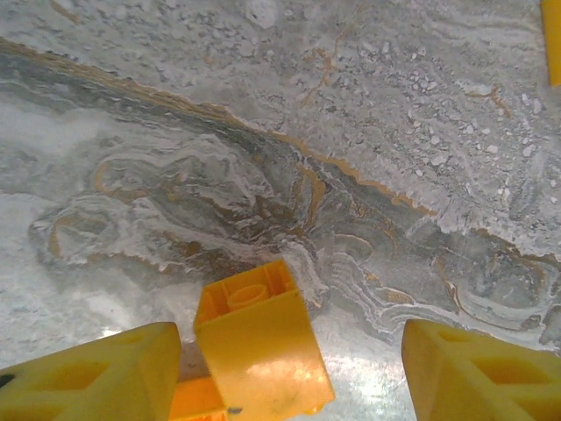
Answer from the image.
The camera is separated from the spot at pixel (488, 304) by six inches.
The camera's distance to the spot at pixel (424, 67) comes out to five inches.
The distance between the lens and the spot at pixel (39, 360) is three inches.
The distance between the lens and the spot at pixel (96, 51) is four inches.
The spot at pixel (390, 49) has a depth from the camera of five inches.
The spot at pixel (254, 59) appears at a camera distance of five inches.
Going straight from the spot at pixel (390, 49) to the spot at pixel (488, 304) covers four inches.
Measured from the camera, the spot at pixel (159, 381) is three inches away.
